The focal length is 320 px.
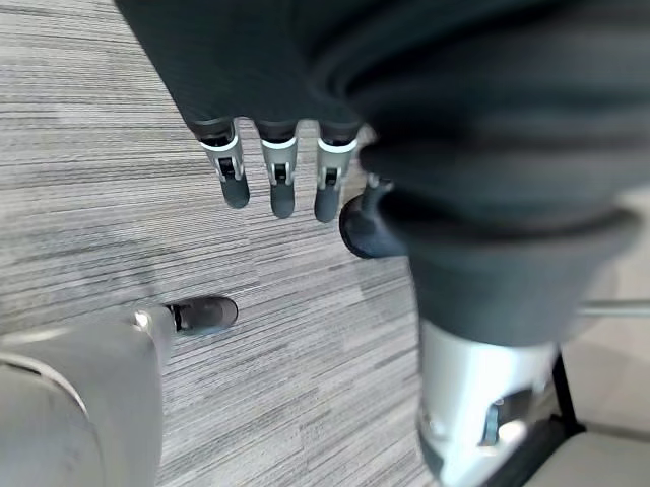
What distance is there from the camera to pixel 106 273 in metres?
0.497

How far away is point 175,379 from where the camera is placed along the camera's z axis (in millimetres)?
534

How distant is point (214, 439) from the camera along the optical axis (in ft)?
1.821

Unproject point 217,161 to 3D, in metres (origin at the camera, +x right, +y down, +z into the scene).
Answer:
(-0.056, -0.049, 0.156)

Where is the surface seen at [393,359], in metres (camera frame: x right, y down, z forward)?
(0.146, 0.233, 0.759)

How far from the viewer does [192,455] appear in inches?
21.13

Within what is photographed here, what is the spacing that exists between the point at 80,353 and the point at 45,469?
8.0 cm

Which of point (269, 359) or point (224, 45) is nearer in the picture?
point (224, 45)

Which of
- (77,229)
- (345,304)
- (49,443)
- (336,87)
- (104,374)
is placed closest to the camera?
(336,87)

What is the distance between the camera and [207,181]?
1.905 ft

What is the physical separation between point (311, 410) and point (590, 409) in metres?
0.950

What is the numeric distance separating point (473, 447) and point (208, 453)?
23.50 inches

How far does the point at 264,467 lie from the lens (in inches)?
23.32

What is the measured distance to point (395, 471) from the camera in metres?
0.735

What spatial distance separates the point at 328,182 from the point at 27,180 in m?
0.531

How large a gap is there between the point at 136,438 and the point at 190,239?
402 mm

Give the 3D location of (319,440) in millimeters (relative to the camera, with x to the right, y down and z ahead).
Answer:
(-27, 365, 650)

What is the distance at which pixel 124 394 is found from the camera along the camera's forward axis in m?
0.211

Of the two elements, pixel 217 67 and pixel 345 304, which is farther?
pixel 345 304

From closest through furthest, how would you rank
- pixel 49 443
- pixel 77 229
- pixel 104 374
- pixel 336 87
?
pixel 336 87, pixel 49 443, pixel 104 374, pixel 77 229

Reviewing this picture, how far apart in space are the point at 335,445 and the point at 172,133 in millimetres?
683

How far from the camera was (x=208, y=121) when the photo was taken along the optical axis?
10.5 cm

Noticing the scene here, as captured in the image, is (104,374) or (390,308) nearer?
(104,374)
